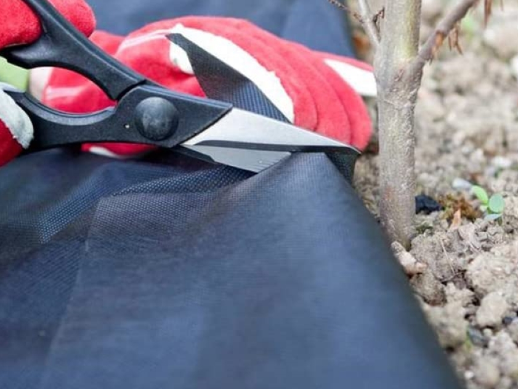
Looking at the scissor blade at (256, 142), how wide is it?
(A) 2.4 centimeters (B) 10.4 centimeters (C) 5.0 centimeters

A

Planning a pinch grasp on the scissor pivot screw at (155, 118): how wide is it? (Unit: centimeters)

1.8 centimeters

What's the depth of the scissor blade at (256, 142) in this frame?
(A) 223.1 centimeters (B) 49.9 centimeters (C) 105.5 centimeters (D) 23.6 centimeters

B

